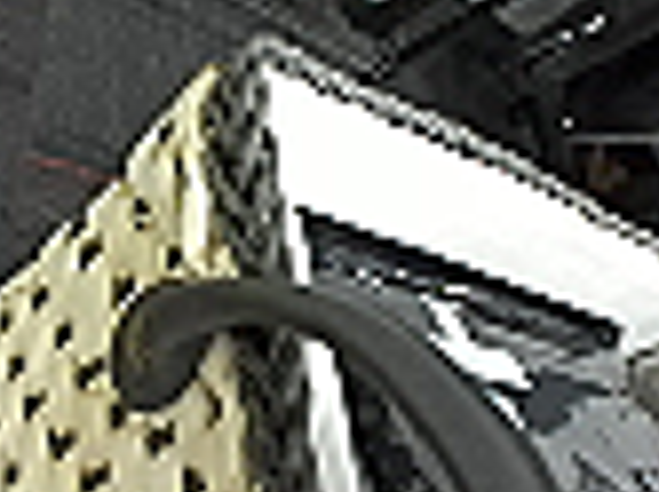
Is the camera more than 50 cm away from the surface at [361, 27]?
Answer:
yes
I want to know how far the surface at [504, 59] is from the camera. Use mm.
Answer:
1752 mm
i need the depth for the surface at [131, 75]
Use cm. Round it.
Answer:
105 cm
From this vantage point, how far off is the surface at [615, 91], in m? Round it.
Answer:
1.18 m
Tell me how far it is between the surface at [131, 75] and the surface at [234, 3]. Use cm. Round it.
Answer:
27 cm
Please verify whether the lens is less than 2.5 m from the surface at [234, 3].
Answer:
yes
